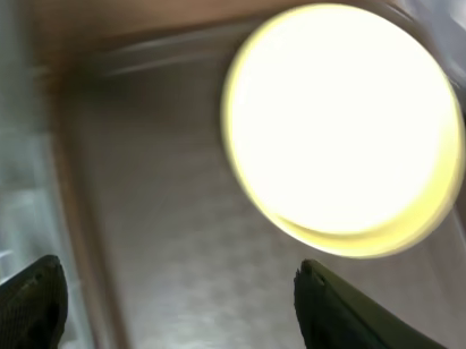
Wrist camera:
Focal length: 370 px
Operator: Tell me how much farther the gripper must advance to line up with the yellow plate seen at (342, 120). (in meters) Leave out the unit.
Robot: 0.199
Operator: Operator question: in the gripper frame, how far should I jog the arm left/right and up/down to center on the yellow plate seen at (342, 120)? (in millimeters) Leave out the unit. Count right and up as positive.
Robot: +128, -38
